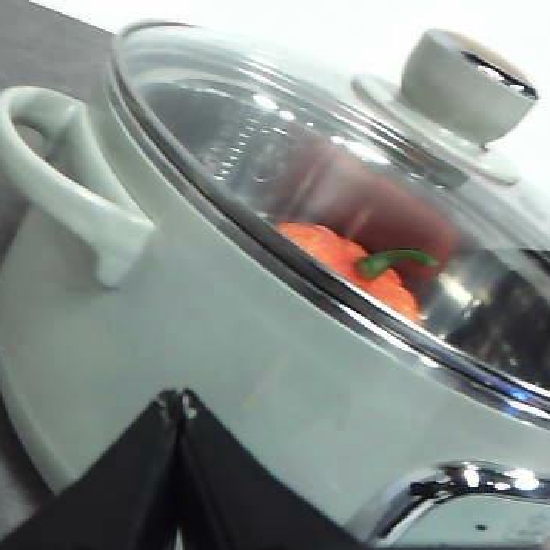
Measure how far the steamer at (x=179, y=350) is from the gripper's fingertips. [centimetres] 6.4 cm away.
